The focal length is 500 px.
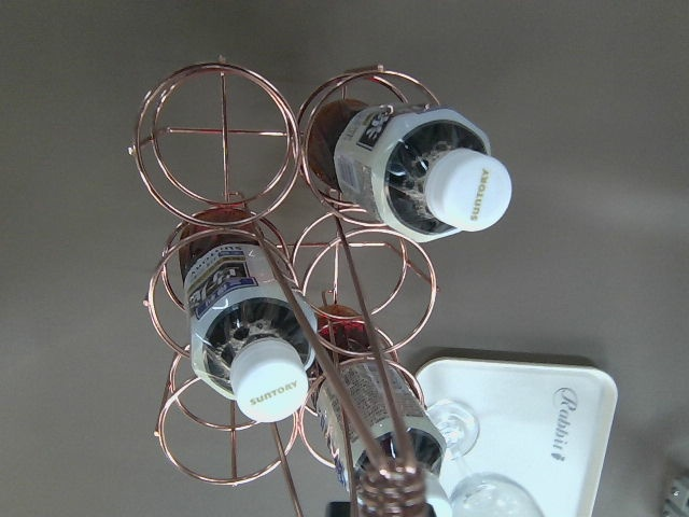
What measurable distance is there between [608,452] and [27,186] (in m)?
0.699

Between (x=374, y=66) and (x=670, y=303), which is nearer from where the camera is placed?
(x=374, y=66)

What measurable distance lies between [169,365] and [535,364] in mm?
399

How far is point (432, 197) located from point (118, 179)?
0.352 metres

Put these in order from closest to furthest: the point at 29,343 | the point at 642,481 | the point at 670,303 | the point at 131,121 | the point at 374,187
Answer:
the point at 374,187, the point at 131,121, the point at 29,343, the point at 670,303, the point at 642,481

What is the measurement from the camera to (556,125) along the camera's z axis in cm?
50.6

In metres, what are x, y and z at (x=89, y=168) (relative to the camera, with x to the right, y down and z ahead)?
(-0.240, -0.088, 0.471)

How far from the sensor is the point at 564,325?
1.835ft

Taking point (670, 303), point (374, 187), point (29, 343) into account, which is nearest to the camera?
point (374, 187)

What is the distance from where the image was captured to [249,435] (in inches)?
21.65

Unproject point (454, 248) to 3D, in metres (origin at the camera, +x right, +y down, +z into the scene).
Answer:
(0.115, -0.014, 0.526)

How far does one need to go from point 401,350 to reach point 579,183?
257 millimetres

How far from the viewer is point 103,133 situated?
0.466 m

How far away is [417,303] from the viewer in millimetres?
536

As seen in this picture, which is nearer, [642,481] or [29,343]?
[29,343]

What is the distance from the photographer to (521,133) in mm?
505

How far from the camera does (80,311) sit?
1.639 feet

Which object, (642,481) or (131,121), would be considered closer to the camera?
(131,121)

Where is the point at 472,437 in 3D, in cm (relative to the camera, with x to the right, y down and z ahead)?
(14.7, 20.4, 57.8)

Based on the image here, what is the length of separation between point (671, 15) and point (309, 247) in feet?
1.400

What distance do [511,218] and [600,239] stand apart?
0.340ft

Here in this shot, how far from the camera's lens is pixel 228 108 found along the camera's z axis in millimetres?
472

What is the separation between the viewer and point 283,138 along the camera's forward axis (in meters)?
0.483
